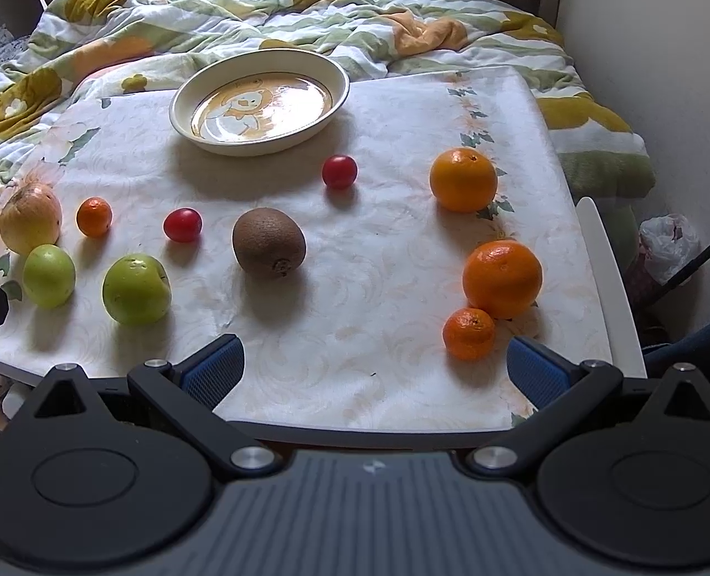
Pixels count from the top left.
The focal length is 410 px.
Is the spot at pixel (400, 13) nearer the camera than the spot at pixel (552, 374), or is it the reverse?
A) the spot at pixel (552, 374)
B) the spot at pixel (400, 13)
A
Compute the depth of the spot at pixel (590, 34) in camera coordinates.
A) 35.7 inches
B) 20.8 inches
A
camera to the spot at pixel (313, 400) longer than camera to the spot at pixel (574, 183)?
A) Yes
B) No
B
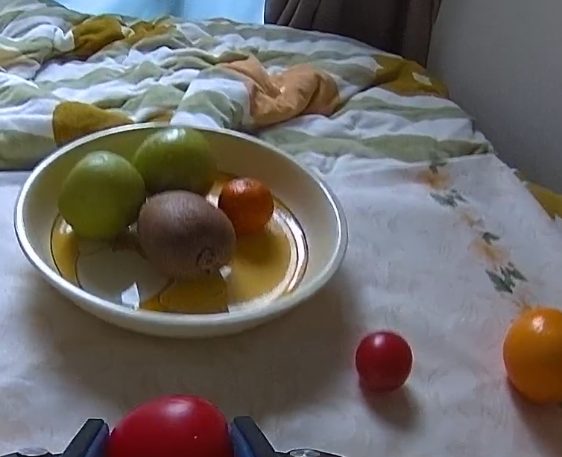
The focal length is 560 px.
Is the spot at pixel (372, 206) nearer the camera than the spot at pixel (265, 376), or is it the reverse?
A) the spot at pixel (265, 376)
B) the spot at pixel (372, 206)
A
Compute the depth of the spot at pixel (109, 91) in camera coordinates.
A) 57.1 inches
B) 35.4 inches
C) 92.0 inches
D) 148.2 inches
B
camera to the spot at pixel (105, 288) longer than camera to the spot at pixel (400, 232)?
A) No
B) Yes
A
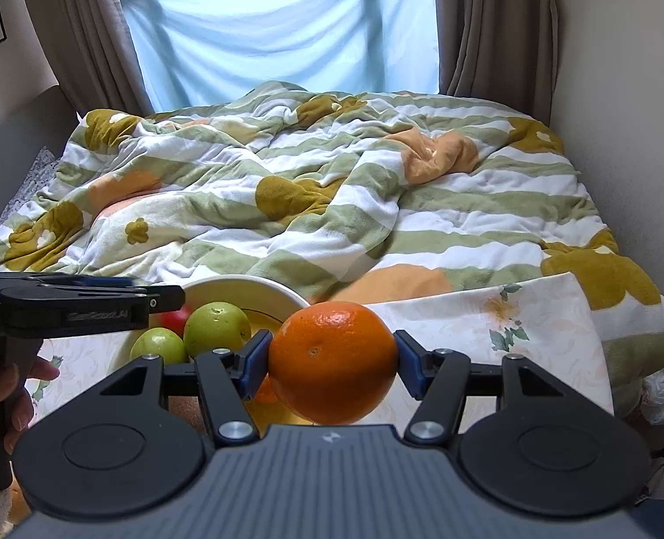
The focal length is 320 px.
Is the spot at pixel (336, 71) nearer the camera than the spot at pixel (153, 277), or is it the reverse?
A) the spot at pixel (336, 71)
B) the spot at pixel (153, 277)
B
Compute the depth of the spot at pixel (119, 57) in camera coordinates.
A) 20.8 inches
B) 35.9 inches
B
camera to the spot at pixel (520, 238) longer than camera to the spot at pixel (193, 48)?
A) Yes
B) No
B
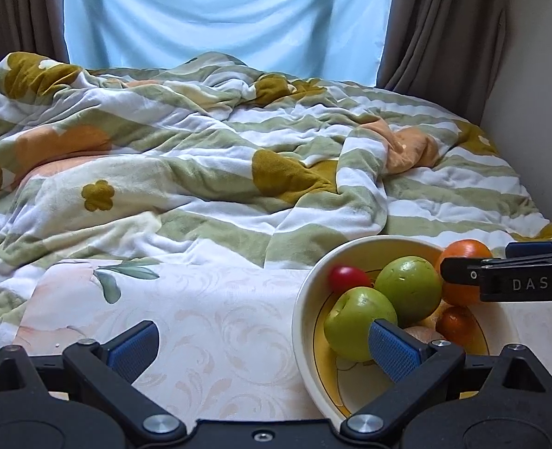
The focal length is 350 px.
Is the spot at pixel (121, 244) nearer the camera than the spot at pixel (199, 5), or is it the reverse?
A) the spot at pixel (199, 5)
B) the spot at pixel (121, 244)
B
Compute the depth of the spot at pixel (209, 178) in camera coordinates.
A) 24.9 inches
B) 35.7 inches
A
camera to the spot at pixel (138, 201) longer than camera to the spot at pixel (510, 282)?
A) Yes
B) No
A
